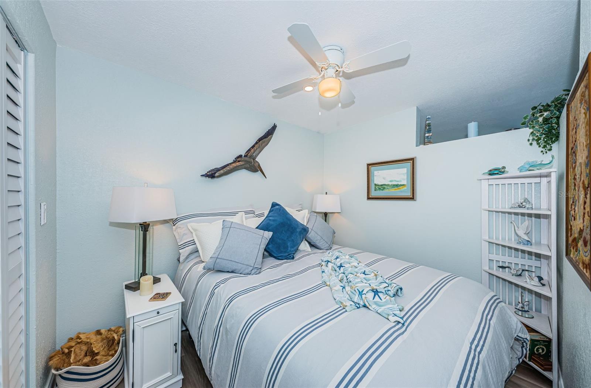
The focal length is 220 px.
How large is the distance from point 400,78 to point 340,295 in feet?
6.35

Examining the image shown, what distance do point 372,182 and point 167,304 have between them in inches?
105

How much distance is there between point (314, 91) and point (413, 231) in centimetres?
203

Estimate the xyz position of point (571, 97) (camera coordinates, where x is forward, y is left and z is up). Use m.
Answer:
(1.17, -1.48, 0.52)

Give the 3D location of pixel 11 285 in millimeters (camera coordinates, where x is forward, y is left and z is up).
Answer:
(945, 1235, -398)

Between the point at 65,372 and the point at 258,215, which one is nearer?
the point at 65,372

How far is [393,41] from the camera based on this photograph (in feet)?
5.05

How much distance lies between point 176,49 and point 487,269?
11.1 feet

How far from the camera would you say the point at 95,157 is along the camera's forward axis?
5.81 ft

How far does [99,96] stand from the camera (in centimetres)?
179

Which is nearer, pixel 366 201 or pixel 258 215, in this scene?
pixel 258 215

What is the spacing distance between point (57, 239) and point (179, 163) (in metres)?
1.06

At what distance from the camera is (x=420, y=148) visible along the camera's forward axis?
262 cm

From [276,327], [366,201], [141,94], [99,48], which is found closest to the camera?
[276,327]

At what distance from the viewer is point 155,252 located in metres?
2.06

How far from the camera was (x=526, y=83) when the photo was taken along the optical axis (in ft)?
6.73

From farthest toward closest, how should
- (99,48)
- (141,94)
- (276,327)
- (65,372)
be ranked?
(141,94)
(99,48)
(65,372)
(276,327)

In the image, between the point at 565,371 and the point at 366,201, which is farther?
the point at 366,201

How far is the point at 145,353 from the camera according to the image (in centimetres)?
138

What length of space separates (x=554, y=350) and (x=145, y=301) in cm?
290

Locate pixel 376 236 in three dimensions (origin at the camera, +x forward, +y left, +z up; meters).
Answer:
(3.03, -1.13, -0.60)

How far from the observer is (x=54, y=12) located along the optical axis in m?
1.33

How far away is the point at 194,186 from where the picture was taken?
2336 mm
